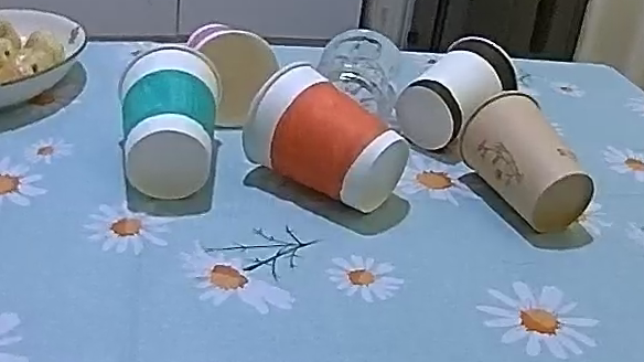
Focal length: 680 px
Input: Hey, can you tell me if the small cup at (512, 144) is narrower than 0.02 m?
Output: No
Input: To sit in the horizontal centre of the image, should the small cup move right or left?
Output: Left
